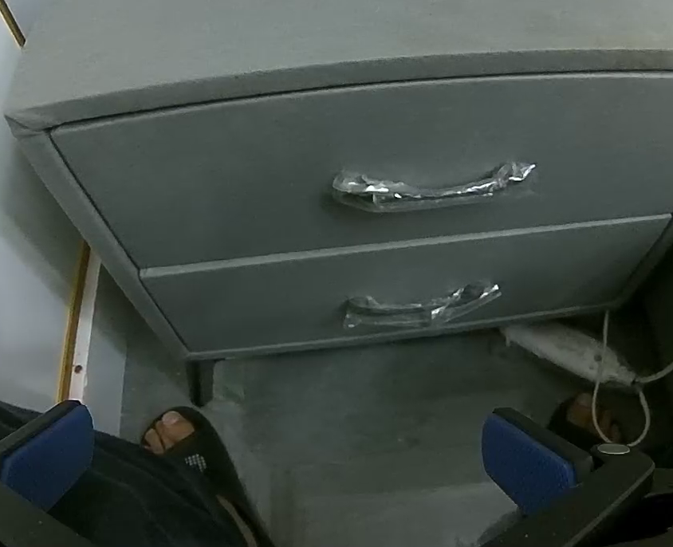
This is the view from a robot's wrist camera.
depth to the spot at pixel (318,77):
32.4 centimetres.
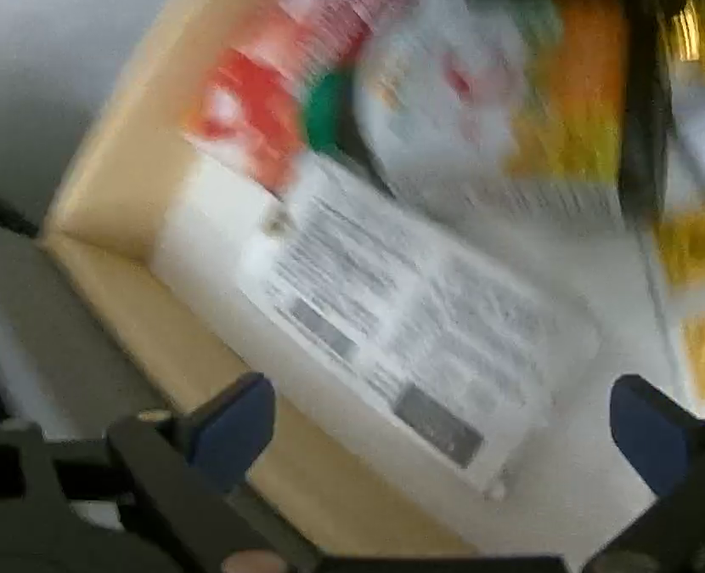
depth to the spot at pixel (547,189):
20.1 centimetres.
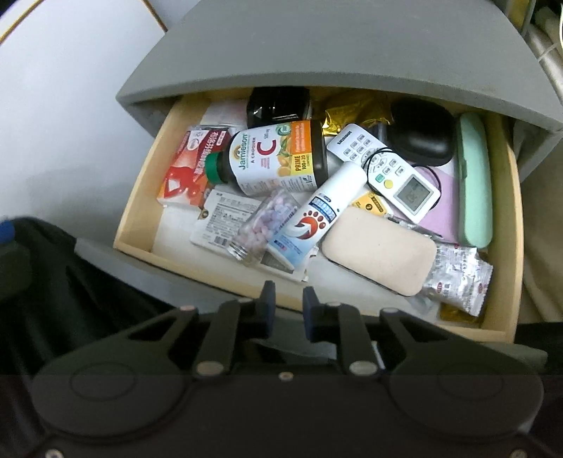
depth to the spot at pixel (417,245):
23.2 centimetres.
